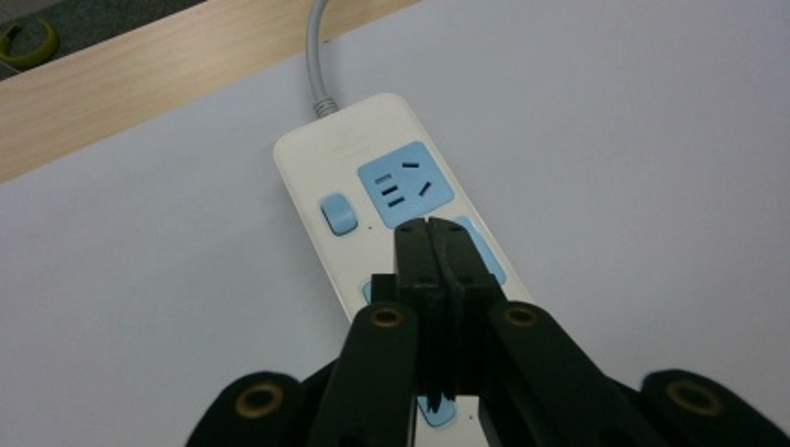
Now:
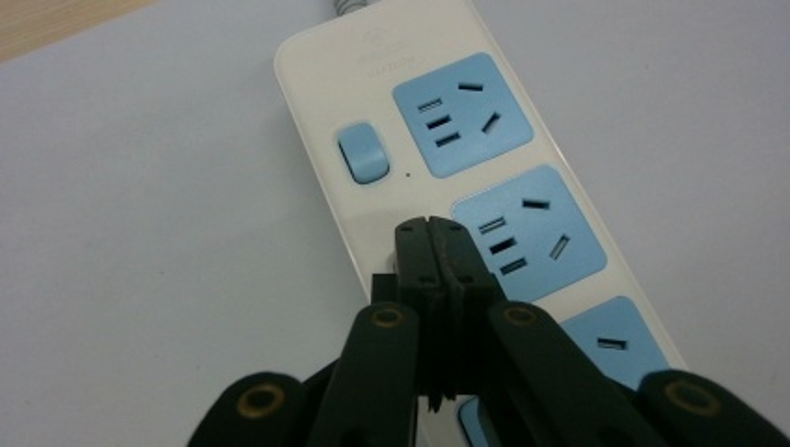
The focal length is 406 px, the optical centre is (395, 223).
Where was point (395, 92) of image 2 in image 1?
[359, 170]
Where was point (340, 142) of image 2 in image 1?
[322, 207]
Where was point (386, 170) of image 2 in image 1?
[355, 225]
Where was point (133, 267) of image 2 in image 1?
[167, 306]
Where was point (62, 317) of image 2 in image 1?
[113, 347]
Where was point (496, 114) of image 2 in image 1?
[428, 183]
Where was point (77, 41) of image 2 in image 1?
[118, 137]
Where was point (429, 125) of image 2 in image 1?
[383, 193]
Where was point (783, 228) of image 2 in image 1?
[641, 249]
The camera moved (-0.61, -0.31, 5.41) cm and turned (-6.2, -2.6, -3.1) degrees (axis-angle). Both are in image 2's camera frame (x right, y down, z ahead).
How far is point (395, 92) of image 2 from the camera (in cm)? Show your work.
Same point in image 1: (359, 170)
Lens distortion: small
Without the rotation = (359, 170) rotated by (6.2, 2.6, 3.1) degrees = (381, 123)
Disparity in y = 123 - 92 = 31 px
Pixels from centre = 123 - 223 = -100 px
Depth = (focal length * move down - pixels from centre * move ahead) / disparity = (406 * (-0.31) - (-100) * 5.41) / 31 = (-125.86 - (-541)) / 31 = 415.14 / 31 = 13.4 cm
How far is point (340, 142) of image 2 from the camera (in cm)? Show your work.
Same point in image 1: (322, 207)
Lens distortion: small
Without the rotation = (322, 207) rotated by (6.2, 2.6, 3.1) degrees = (342, 159)
Disparity in y = 159 - 142 = 17 px
Pixels from centre = 159 - 223 = -64 px
Depth = (focal length * move down - pixels from centre * move ahead) / disparity = (406 * (-0.31) - (-64) * 5.41) / 17 = (-125.86 - (-346.24)) / 17 = 220.38 / 17 = 13.0 cm
